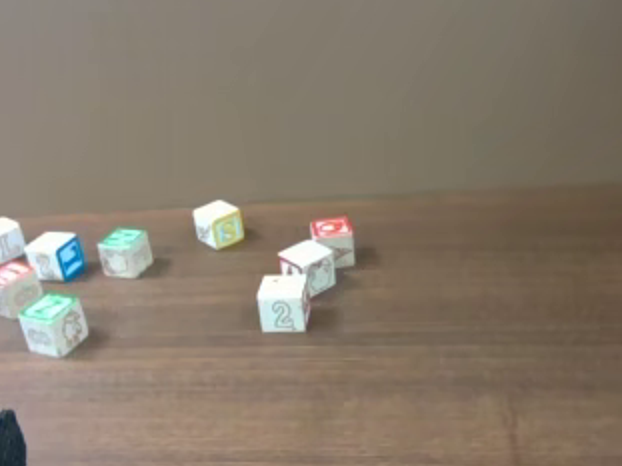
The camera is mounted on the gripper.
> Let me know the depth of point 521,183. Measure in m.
0.608
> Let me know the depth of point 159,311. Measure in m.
0.488
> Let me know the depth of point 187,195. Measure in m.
0.644
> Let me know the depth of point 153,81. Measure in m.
0.594
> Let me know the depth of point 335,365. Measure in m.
0.409
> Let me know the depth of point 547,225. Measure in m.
0.547
